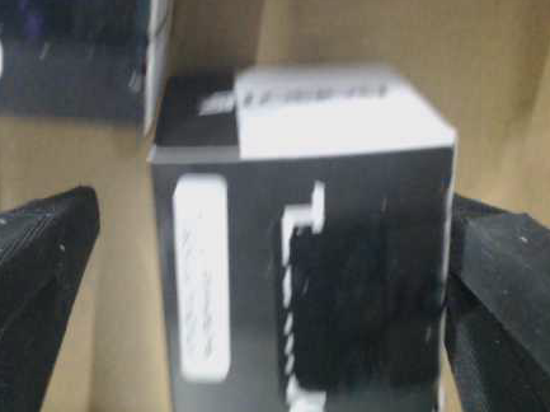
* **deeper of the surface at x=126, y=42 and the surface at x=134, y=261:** The surface at x=134, y=261.
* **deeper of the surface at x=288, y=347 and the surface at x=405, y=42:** The surface at x=405, y=42.
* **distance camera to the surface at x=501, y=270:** 12.4cm.
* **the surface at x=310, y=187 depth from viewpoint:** 13.2cm.
